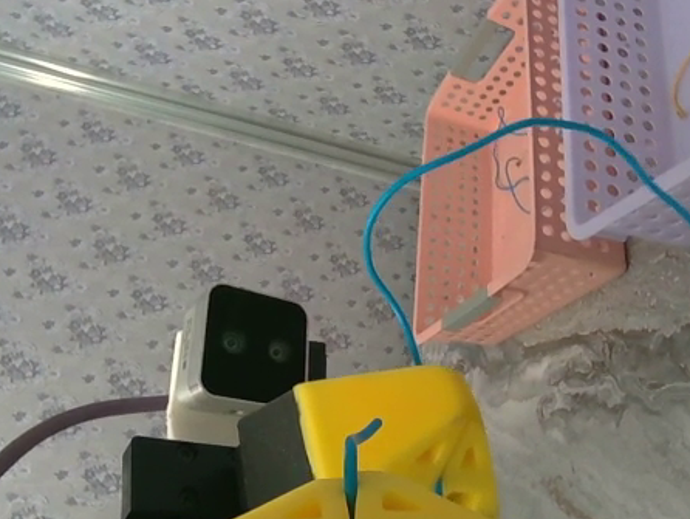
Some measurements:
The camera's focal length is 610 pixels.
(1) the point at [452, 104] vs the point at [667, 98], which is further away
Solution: The point at [452, 104].
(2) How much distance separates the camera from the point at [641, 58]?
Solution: 0.44m.
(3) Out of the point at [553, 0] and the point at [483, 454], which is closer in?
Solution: The point at [483, 454].
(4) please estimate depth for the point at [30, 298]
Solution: 0.76m.
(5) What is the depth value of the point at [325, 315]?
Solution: 0.87m.
